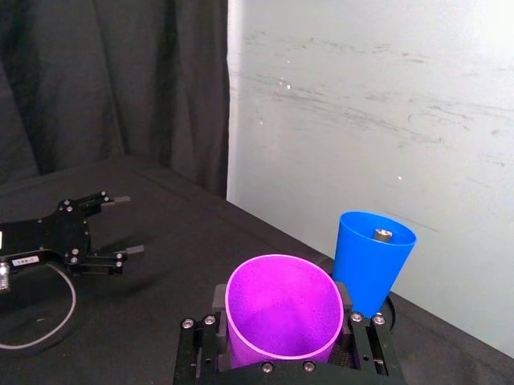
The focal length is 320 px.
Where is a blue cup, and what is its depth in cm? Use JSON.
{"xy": [368, 264], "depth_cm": 24.7}
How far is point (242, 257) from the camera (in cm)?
49.8
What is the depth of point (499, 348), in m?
0.656
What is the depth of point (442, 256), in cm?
67.2
